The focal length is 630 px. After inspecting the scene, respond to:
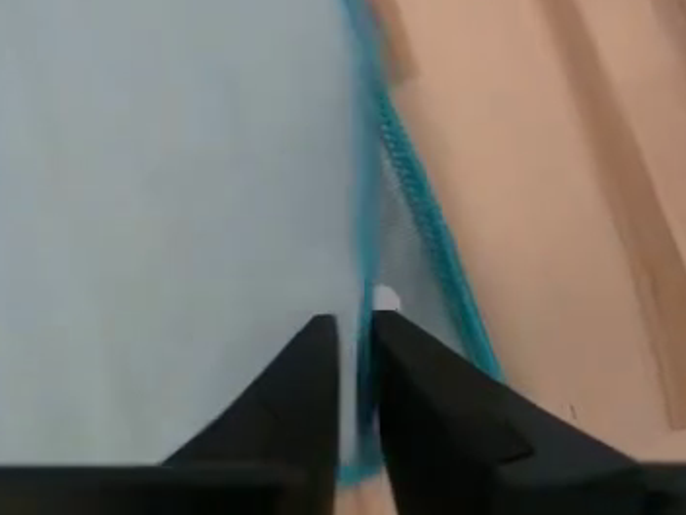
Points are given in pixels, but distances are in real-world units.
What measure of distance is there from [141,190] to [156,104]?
0.025 m

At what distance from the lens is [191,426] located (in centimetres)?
16.6

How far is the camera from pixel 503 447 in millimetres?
63

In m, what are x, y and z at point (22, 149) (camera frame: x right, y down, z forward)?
(-0.096, -0.032, 0.180)

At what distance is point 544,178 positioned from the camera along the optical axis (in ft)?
0.524

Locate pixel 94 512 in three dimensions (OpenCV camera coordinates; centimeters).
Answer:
(-1.4, 1.4, 3.5)

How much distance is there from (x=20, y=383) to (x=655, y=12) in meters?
0.195

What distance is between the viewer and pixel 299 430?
6.5 cm

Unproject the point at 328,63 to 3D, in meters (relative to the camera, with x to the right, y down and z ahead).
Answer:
(-0.004, -0.053, 0.170)

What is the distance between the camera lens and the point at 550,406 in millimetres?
155

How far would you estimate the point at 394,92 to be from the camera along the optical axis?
167mm

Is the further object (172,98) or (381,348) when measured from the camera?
(172,98)

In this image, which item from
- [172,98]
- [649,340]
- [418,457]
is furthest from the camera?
[172,98]

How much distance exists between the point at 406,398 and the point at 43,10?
0.560 ft

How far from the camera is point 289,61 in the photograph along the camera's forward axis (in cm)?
17.2

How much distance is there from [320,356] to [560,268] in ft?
0.298

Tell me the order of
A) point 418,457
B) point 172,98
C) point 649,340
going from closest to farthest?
point 418,457, point 649,340, point 172,98

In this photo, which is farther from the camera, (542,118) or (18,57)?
(18,57)

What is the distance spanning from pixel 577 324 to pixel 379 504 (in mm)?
65

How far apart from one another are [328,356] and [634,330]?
9.7 cm

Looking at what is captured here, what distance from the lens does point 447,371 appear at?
0.082 meters

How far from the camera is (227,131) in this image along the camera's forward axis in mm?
172

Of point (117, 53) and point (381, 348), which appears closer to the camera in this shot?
point (381, 348)
